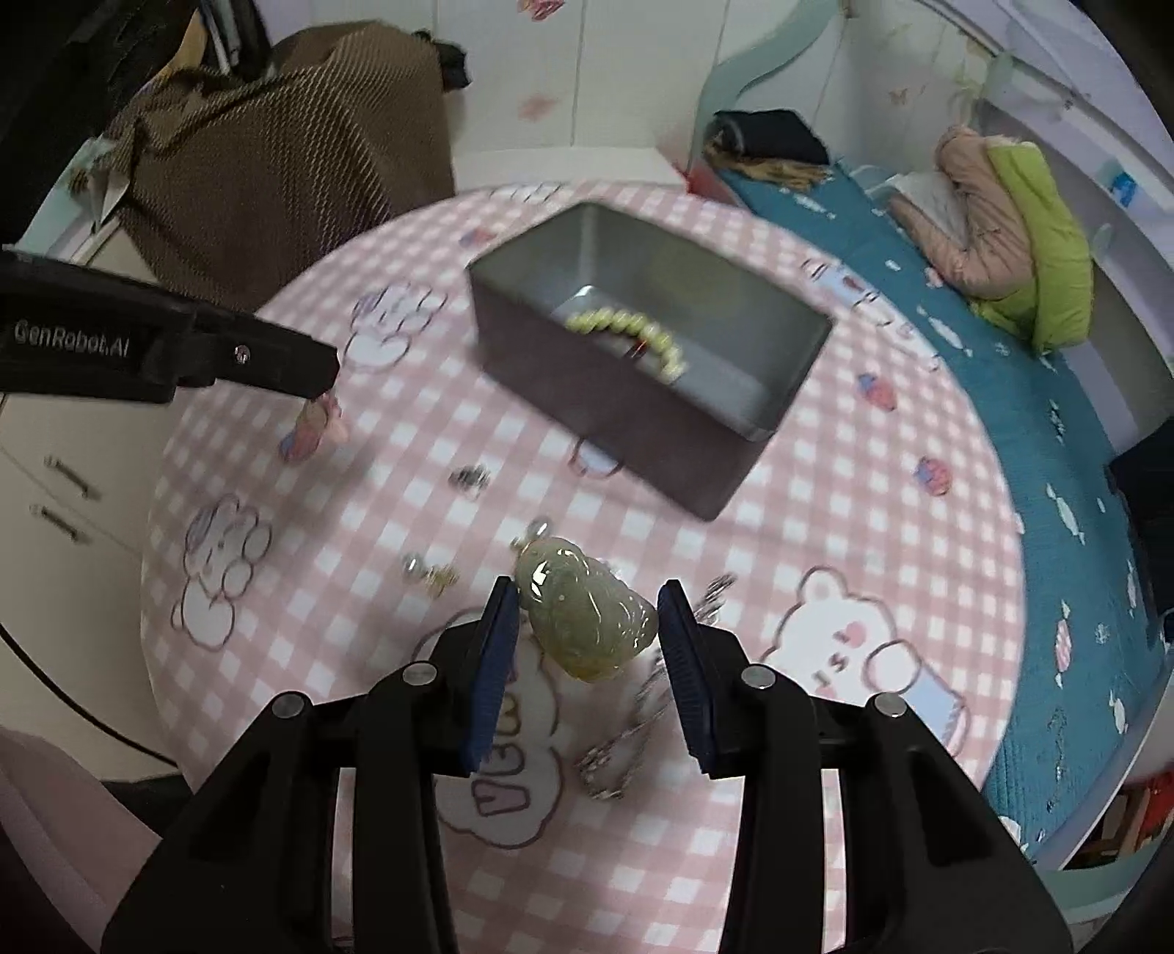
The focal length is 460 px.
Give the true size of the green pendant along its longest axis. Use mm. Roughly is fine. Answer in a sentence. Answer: Measured along its longest side, the green pendant is about 42 millimeters.
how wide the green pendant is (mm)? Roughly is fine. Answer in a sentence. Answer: The span of the green pendant from edge to edge is 29 millimeters.
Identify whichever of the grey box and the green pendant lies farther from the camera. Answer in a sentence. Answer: From the camera's viewpoint, the farther of the grey box and the green pendant is the grey box.
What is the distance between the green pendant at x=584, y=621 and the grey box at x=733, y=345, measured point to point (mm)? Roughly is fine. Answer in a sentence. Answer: The straight-line distance between the green pendant and the grey box is 175 millimeters.
